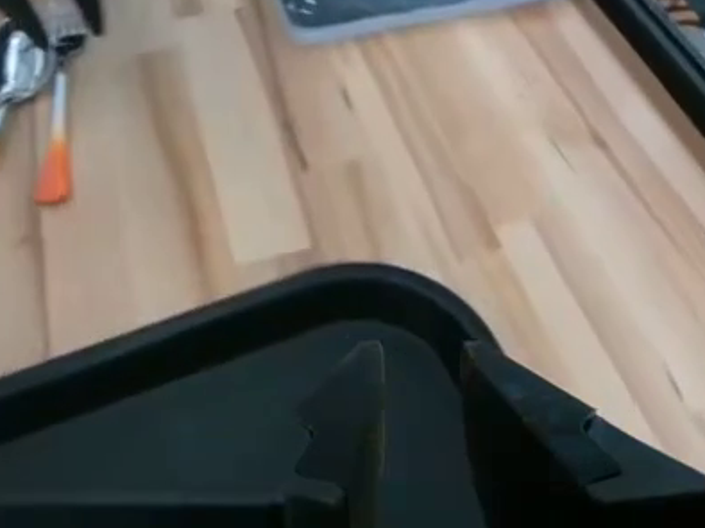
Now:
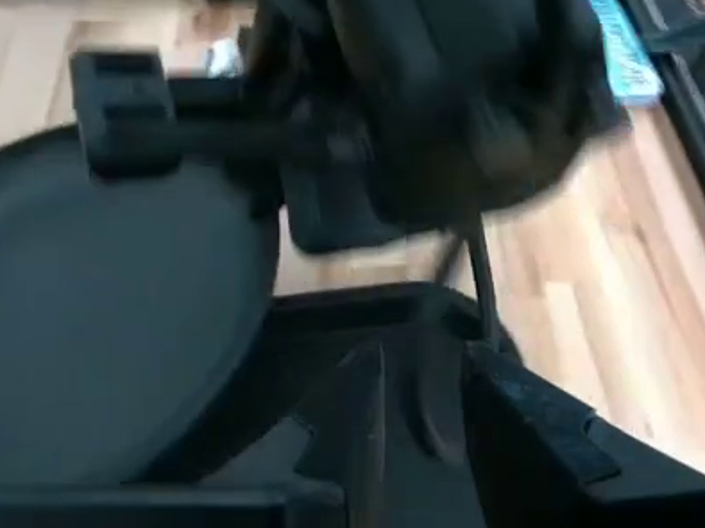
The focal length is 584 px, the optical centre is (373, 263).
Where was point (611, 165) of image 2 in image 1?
[544, 69]
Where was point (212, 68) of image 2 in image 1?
[11, 52]
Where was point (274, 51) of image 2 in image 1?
moved
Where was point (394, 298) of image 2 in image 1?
[303, 292]
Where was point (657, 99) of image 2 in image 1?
out of view
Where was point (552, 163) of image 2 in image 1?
moved
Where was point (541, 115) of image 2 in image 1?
moved
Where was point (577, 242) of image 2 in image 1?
[525, 168]
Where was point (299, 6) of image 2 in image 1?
out of view
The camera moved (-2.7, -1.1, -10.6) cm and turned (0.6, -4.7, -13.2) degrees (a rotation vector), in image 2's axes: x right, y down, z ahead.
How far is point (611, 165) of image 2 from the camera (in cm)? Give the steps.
Match in image 1: (544, 69)
Lens distortion: small
Without the rotation = (544, 69) rotated by (-0.6, 4.7, 13.2) degrees = (637, 121)
Disparity in y = 121 − 165 = -44 px
Pixels from centre = 121 − 263 = -142 px
Depth = (focal length × move down − pixels from centre × move ahead) / disparity = (584 × (-1.1) − (-142) × (-10.6)) / (-44) = (-642.4 − 1505.2) / (-44) = -2147.6 / (-44) = 48.8 cm
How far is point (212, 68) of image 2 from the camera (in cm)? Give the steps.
Match in image 1: (11, 52)
Lens distortion: small
Without the rotation = (11, 52) rotated by (-0.6, 4.7, 13.2) degrees = (128, -1)
Disparity in x = 128 − 212 = -84 px
Pixels from centre = 128 − 373 = -245 px
Depth = (focal length × move right − pixels from centre × move ahead) / disparity = (584 × (-2.7) − (-245) × (-10.6)) / (-84) = (-1576.8 − 2597) / (-84) = -4173.8 / (-84) = 49.7 cm
